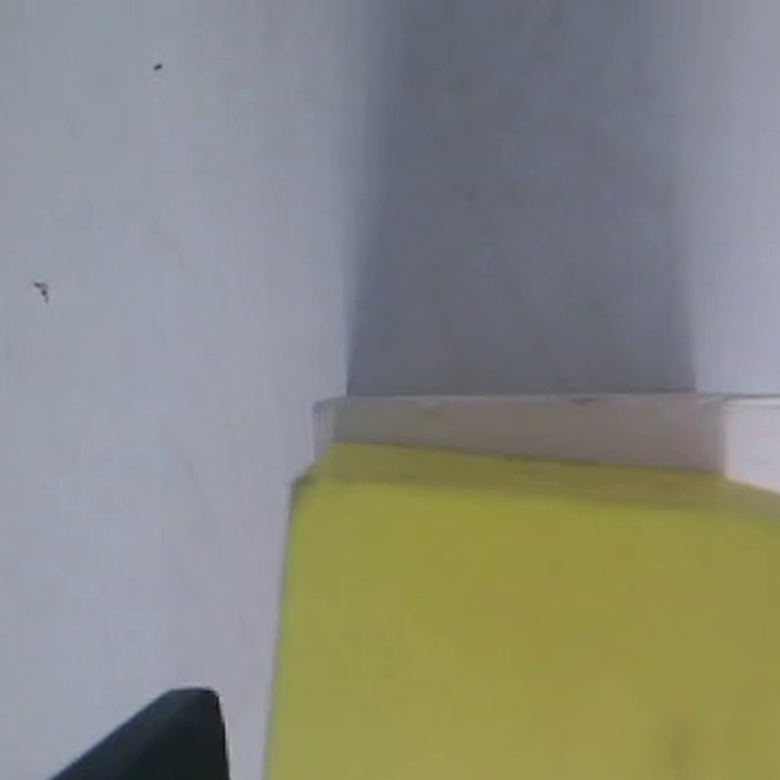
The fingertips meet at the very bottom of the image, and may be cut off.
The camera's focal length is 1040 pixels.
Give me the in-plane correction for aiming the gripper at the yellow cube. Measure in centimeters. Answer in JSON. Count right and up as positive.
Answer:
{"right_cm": 0.4, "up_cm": 1.8}
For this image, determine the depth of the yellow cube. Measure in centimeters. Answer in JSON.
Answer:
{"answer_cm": 9.8}
